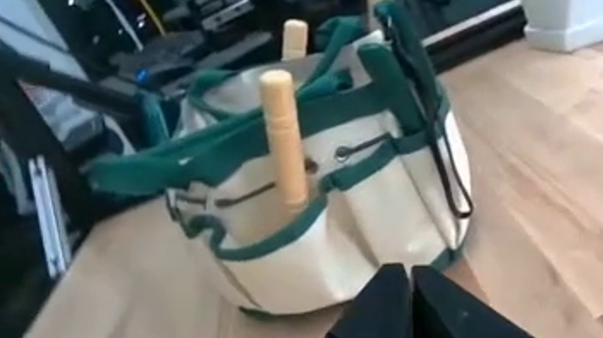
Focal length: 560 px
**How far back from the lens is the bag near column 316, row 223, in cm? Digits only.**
31.2

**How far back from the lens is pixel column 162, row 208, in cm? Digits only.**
69.3

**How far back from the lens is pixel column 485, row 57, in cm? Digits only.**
67.0

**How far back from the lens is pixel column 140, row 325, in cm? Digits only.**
47.4

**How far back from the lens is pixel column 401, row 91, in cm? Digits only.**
29.1

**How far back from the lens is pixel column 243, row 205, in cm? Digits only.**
32.0

